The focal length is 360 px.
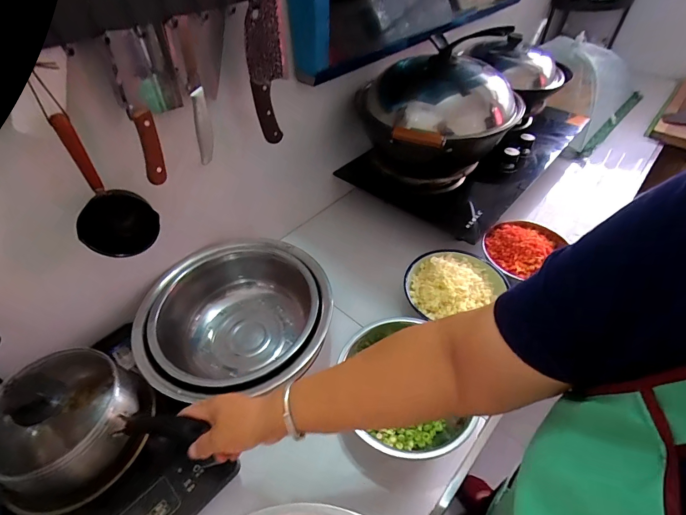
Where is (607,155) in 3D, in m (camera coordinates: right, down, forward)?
(1.120, -0.432, 1.514)

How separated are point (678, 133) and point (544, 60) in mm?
562

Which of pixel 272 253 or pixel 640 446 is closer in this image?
pixel 640 446

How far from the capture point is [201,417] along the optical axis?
1.358ft

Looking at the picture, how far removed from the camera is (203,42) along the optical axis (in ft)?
1.715

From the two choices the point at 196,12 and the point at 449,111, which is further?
the point at 449,111

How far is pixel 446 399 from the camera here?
310 mm

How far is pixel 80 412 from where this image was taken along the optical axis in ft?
1.777

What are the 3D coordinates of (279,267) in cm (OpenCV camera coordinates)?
(-12.6, 1.9, 71.2)

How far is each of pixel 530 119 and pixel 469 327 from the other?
94.6cm

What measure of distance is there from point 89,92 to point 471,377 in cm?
58.2

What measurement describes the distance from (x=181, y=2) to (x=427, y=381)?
0.546 m

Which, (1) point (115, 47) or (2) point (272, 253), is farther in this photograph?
(2) point (272, 253)

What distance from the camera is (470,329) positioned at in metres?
0.304

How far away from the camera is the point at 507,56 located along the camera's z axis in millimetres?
925

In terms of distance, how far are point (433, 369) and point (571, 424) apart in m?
0.112

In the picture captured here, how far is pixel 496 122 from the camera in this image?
74.2cm

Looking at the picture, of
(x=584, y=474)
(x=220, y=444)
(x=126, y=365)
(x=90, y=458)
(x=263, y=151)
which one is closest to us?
(x=584, y=474)

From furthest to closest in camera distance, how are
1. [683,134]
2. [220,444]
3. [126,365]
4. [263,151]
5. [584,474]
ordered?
[683,134]
[263,151]
[126,365]
[220,444]
[584,474]

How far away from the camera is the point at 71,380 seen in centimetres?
52.8

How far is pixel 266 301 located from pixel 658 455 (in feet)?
2.156

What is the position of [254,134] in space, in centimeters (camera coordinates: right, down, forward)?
(-19.3, -26.8, 78.5)

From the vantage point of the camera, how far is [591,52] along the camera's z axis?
1.169 m
